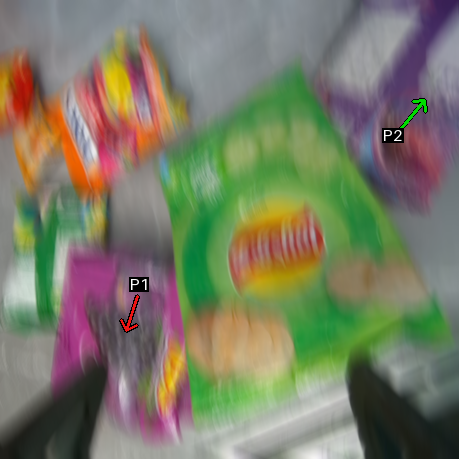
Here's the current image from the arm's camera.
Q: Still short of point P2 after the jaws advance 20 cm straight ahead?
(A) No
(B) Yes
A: A
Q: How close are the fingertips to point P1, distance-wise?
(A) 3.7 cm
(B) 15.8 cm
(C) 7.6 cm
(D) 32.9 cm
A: B
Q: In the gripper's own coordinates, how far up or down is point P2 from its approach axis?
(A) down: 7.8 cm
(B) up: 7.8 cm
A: B
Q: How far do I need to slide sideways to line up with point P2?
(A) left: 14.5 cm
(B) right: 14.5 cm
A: B
